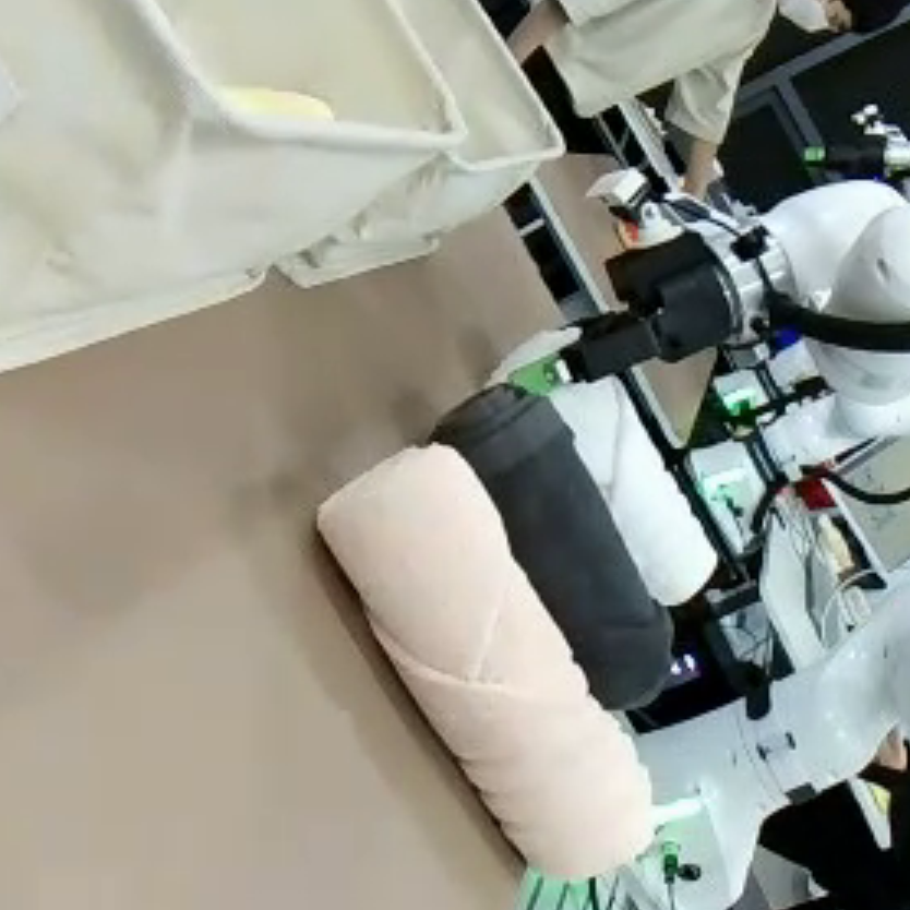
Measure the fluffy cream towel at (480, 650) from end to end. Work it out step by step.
Physical size ≈ 21.6 cm
Edge pixels: (374, 468), (609, 869)
Apparent size = √((609 − 374)² + (869 − 468)²) = 465 px
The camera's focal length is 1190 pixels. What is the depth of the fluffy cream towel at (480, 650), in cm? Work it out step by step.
Depth = focal length × physical size ÷ apparent size = 1190 × 21.6 ÷ 465 = 55.3 cm
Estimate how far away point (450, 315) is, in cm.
84.3
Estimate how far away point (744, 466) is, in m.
2.163
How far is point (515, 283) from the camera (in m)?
1.051
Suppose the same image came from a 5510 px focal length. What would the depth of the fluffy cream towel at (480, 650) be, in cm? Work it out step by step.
Depth = focal length × physical size ÷ apparent size = 5510 × 21.6 ÷ 465 = 255.9 cm
